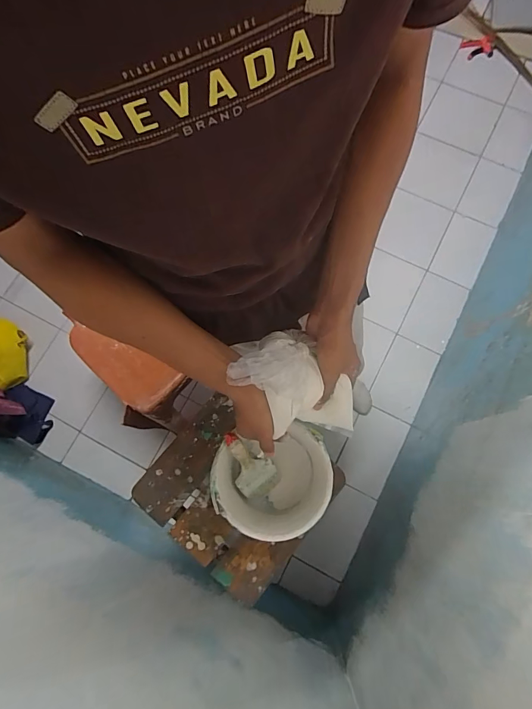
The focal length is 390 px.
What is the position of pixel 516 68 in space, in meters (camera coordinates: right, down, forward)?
(1.048, -1.198, 1.641)

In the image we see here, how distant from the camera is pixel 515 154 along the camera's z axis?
5.295 ft

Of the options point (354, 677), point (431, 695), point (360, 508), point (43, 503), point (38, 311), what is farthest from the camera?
point (38, 311)

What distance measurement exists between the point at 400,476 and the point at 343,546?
0.307m

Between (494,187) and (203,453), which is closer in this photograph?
(203,453)

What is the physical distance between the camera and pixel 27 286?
1.539 metres

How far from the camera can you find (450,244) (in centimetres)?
156.6

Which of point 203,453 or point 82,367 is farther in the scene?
point 82,367

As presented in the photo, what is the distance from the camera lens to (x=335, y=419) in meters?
0.551

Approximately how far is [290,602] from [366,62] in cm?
140.5

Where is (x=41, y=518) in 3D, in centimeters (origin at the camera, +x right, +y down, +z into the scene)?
(-53.2, 38.8, 92.8)

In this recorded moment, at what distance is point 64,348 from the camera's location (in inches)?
59.22

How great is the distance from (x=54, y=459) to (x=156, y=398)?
24.93 inches

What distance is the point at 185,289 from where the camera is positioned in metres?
0.425

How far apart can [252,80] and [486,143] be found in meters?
1.820

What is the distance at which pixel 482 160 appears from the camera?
1616 millimetres

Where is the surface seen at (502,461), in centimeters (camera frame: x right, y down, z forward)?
(45.4, 20.5, 75.2)

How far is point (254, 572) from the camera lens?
0.688m

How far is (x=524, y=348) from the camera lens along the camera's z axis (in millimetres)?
891

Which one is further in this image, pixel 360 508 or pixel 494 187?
pixel 494 187

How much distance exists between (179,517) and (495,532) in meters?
0.552

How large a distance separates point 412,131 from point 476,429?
755mm

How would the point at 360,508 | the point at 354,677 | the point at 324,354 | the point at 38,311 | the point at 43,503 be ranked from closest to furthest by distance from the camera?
the point at 324,354
the point at 354,677
the point at 43,503
the point at 360,508
the point at 38,311
